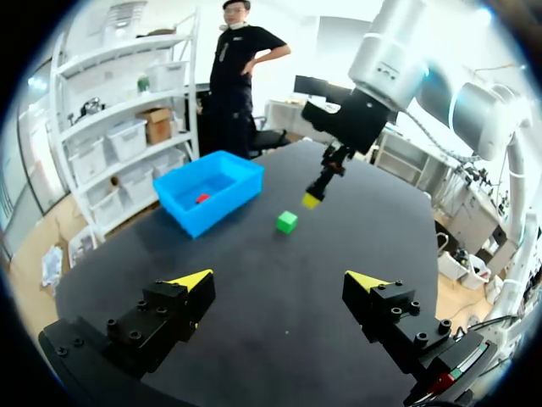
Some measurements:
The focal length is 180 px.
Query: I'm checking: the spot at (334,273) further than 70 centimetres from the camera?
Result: No.
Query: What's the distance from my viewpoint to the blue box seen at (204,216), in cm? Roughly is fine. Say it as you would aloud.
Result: Thirty-three centimetres.
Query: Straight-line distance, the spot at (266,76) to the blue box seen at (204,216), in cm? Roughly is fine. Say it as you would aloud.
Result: Two hundred seventy-three centimetres.
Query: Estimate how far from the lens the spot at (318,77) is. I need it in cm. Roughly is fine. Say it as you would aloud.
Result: Two hundred forty-eight centimetres.
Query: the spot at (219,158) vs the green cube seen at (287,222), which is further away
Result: The spot at (219,158).
